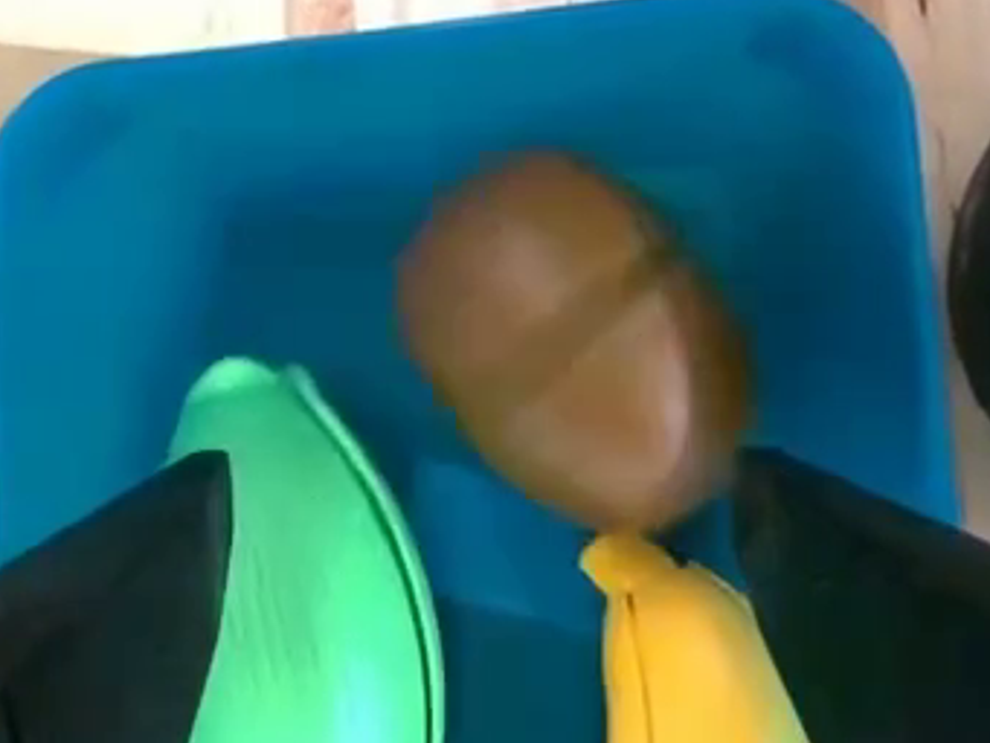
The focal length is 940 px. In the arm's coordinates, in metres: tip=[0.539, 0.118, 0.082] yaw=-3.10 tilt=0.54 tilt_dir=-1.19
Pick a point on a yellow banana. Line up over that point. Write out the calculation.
Yellow banana: at (706, 703)
Spot straight below the gripper: (525, 484)
Gap right in the image ≈ 0.028 m
Gap up in the image ≈ -0.034 m
Image right, in the arm's axes = (cos(yaw), sin(yaw)) = (cos(-3.10), sin(-3.10)) = (-0.999, -0.042)
Image up, in the arm's axes = (-sin(yaw), cos(yaw)) = (0.042, -0.999)
Move = gap right × image right + gap up × image up = 0.028 × (-0.999, -0.042) + (-0.034) × (0.042, -0.999) = (-0.029, 0.033) m
Target = tip + move = (0.539, 0.118) + (-0.029, 0.033) = (0.510, 0.151) m
Distance to move = √((-0.029)² + 0.033²) = 0.044 m
Lined up to begin with (within 0.02 m)? 0.044 ≥ 0.02, so no
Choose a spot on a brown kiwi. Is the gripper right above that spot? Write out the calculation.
Brown kiwi: at (576, 361)
Spot straight below the gripper: (525, 484)
Gap right in the image ≈ 0.009 m
Gap up in the image ≈ 0.020 m
Image right, in the arm's axes = (cos(yaw), sin(yaw)) = (cos(-3.10), sin(-3.10)) = (-0.999, -0.042)
Image up, in the arm's axes = (-sin(yaw), cos(yaw)) = (0.042, -0.999)
Move = gap right × image right + gap up × image up = 0.009 × (-0.999, -0.042) + 0.020 × (0.042, -0.999) = (-0.008, -0.020) m
Target = tip + move = (0.539, 0.118) + (-0.008, -0.020) = (0.531, 0.098) m
Distance to move = √((-0.008)² + (-0.020)²) = 0.022 m
Lined up (within 0.02 m)? 0.022 ≥ 0.02, so no
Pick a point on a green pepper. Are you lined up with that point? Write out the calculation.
Green pepper: at (315, 605)
Spot straight below the gripper: (525, 484)
Gap right in the image ≈ -0.032 m
Gap up in the image ≈ -0.019 m
Image right, in the arm's axes = (cos(yaw), sin(yaw)) = (cos(-3.10), sin(-3.10)) = (-0.999, -0.042)
Image up, in the arm's axes = (-sin(yaw), cos(yaw)) = (0.042, -0.999)
Move = gap right × image right + gap up × image up = -0.032 × (-0.999, -0.042) + (-0.019) × (0.042, -0.999) = (0.031, 0.020) m
Target = tip + move = (0.539, 0.118) + (0.031, 0.020) = (0.570, 0.138) m
Distance to move = √(0.031² + 0.020²) = 0.037 m
Lined up (within 0.02 m)? 0.037 ≥ 0.02, so no
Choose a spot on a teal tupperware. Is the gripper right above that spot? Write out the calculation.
Teal tupperware: at (448, 181)
Spot straight below the gripper: (525, 484)
Gap right in the image ≈ -0.014 m
Gap up in the image ≈ 0.054 m
Image right, in the arm's axes = (cos(yaw), sin(yaw)) = (cos(-3.10), sin(-3.10)) = (-0.999, -0.042)
Image up, in the arm's axes = (-sin(yaw), cos(yaw)) = (0.042, -0.999)
Move = gap right × image right + gap up × image up = -0.014 × (-0.999, -0.042) + 0.054 × (0.042, -0.999) = (0.016, -0.053) m
Target = tip + move = (0.539, 0.118) + (0.016, -0.053) = (0.555, 0.065) m
Distance to move = √(0.016² + (-0.053)²) = 0.055 m
Lined up (within 0.02 m)? 0.055 ≥ 0.02, so no
